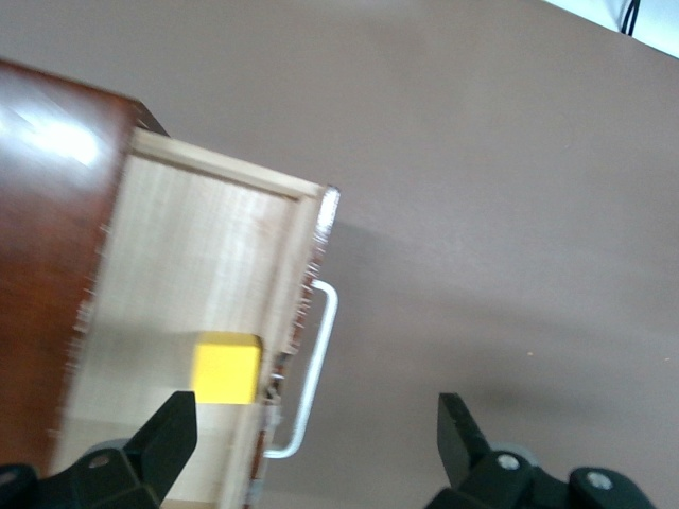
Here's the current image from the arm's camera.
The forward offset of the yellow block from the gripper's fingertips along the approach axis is 17 centimeters.
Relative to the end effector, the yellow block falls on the left.
